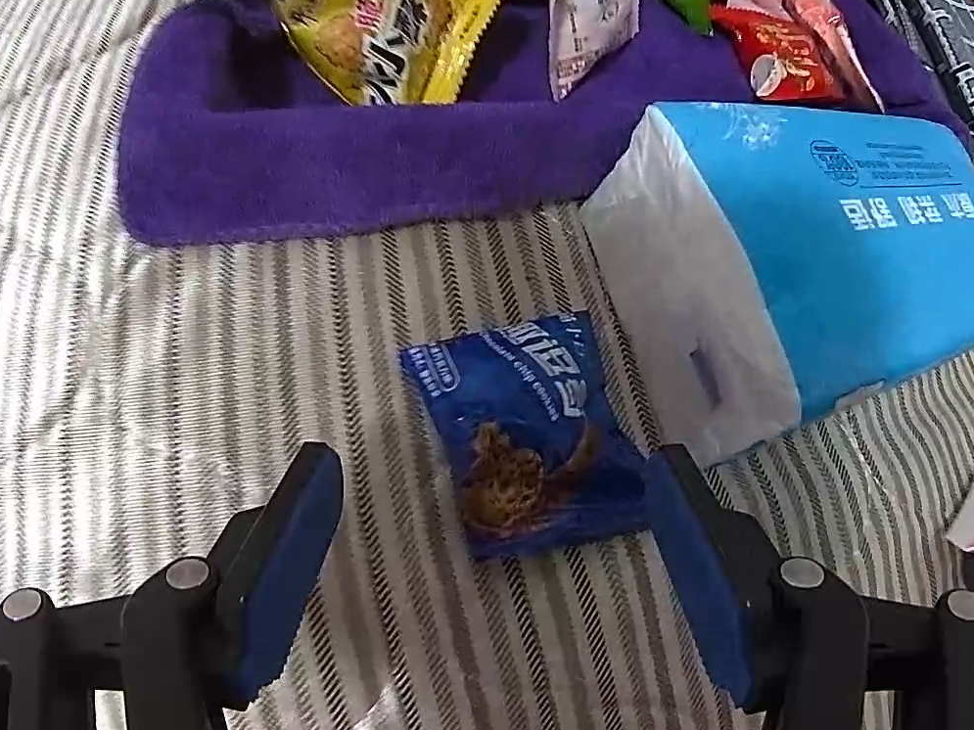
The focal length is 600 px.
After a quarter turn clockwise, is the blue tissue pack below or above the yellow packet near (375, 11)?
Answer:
Below.
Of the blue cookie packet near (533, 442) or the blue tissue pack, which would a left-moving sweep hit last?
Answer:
The blue cookie packet.
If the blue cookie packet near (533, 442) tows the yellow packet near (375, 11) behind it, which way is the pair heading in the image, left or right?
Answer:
Right.
